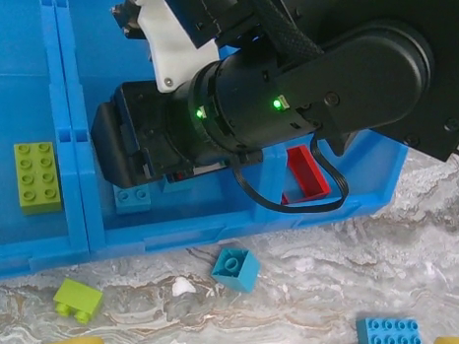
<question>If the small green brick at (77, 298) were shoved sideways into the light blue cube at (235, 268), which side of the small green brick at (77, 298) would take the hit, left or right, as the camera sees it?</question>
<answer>Right</answer>
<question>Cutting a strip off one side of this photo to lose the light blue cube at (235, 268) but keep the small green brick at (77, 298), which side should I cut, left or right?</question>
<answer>Right</answer>
